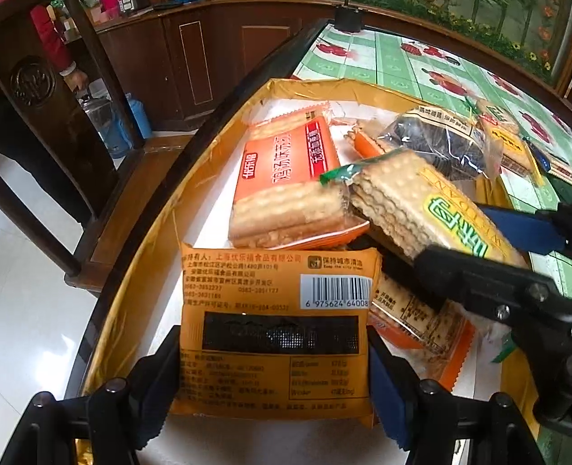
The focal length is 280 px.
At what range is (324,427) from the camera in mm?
103

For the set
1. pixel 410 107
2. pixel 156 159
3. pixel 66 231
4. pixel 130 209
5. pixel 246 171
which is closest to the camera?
pixel 246 171

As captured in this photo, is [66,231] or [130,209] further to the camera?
[66,231]

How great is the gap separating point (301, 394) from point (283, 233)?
66mm

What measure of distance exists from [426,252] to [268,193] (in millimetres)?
77

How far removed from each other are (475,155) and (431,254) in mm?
99

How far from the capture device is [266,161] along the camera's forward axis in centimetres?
15.2

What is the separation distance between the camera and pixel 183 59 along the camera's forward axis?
3.623ft

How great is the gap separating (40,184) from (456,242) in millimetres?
1215

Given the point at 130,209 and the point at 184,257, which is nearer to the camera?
the point at 184,257

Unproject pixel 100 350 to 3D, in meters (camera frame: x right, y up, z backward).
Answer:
(-0.071, -0.044, -0.082)

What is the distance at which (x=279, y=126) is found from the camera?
0.18 m

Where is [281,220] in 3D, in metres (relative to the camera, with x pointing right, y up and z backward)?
(-0.002, 0.005, -0.120)

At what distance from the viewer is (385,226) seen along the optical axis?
4.19 inches

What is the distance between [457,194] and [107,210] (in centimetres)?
59.1

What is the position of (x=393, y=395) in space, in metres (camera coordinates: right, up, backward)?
(0.034, -0.049, -0.070)

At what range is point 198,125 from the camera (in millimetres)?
1433

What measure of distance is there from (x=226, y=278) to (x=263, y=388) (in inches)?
1.75

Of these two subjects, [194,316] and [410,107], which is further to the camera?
[410,107]

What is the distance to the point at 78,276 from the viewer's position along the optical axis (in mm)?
409

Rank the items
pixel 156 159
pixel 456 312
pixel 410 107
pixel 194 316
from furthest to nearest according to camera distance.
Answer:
pixel 156 159 → pixel 410 107 → pixel 456 312 → pixel 194 316

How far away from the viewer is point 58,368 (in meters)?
0.68

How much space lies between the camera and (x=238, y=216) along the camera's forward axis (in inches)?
5.13
